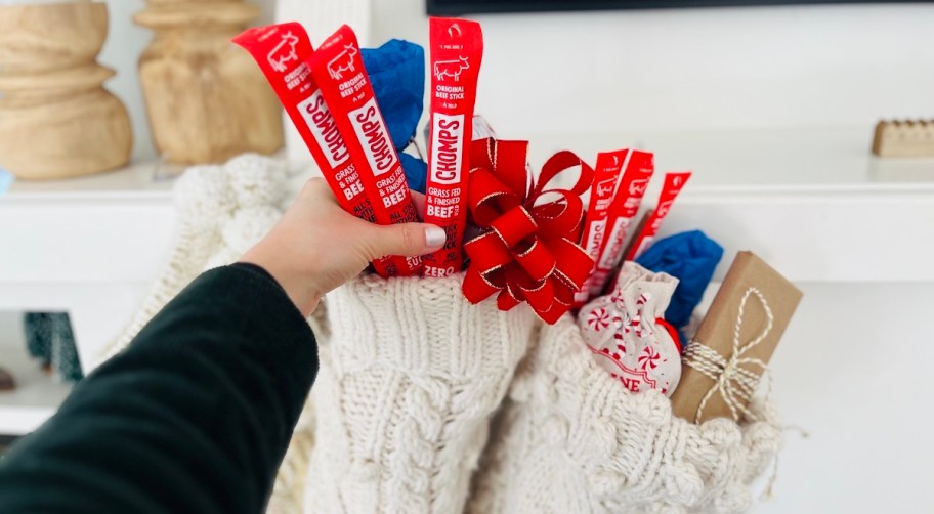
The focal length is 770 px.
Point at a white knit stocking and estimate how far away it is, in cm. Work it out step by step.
Location: (212, 227)
Endpoints: (95, 365), (267, 158)
Size in pixels = √((267 - 95)² + (365 - 158)²) = 269 px
True size ≈ 25.5 cm
Distance from the camera = focal length × true size / size in pixels = 770 × 25.5 / 269 = 73.0 cm
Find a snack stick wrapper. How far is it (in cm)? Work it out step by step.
Location: (451, 134)
Endpoints: (442, 275), (457, 19)
Size in pixels = √((457 - 442)² + (275 - 19)²) = 256 px
True size ≈ 17.7 cm
Distance from the camera = focal length × true size / size in pixels = 770 × 17.7 / 256 = 53.2 cm
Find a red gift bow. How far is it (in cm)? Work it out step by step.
Location: (524, 229)
Endpoints: (510, 141), (545, 322)
Size in pixels = √((545 - 510)² + (322 - 141)²) = 184 px
True size ≈ 13.6 cm
Distance from the camera = focal length × true size / size in pixels = 770 × 13.6 / 184 = 56.9 cm
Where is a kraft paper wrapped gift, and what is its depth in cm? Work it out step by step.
Location: (734, 342)
Endpoints: (695, 422), (769, 266)
Size in pixels = √((769 - 695)² + (422 - 266)²) = 173 px
True size ≈ 14.1 cm
Distance from the camera = focal length × true size / size in pixels = 770 × 14.1 / 173 = 62.8 cm
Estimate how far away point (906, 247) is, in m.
0.693
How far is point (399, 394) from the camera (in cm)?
64.3
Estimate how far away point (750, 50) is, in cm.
88.8
